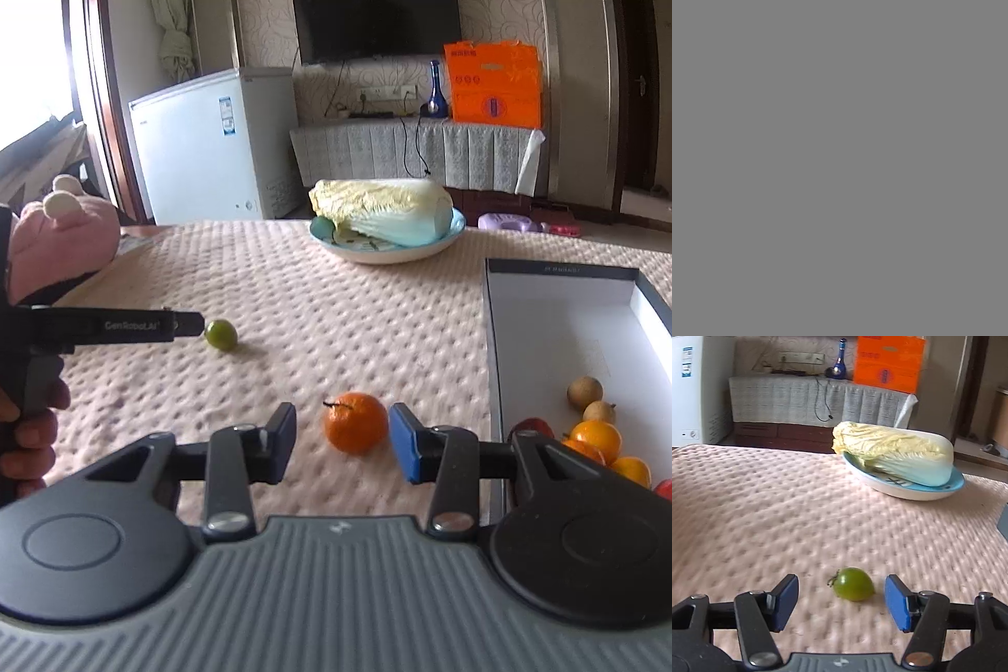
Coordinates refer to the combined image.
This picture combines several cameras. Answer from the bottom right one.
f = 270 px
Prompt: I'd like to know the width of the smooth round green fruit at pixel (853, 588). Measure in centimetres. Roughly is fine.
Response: 3 centimetres

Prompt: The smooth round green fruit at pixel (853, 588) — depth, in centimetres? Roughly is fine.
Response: 20 centimetres

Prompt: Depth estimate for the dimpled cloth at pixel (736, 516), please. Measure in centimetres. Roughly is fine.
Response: 29 centimetres

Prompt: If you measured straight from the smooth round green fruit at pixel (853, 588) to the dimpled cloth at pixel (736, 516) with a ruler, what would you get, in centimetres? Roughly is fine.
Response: 16 centimetres

